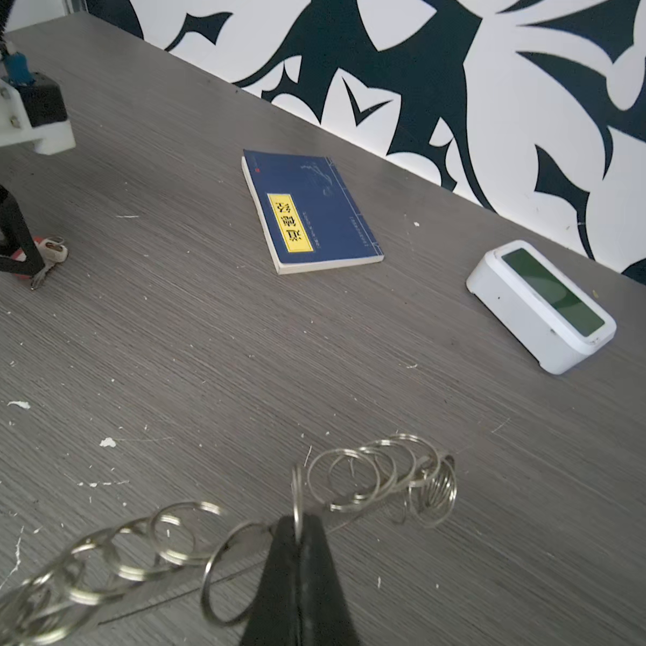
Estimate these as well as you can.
Q: Which way does the white digital clock travel if it's shoved inward, toward the photo's middle, left or right?
A: left
Q: To set a cup down right next to the white digital clock, which side of the image should it go on, right or left?
A: right
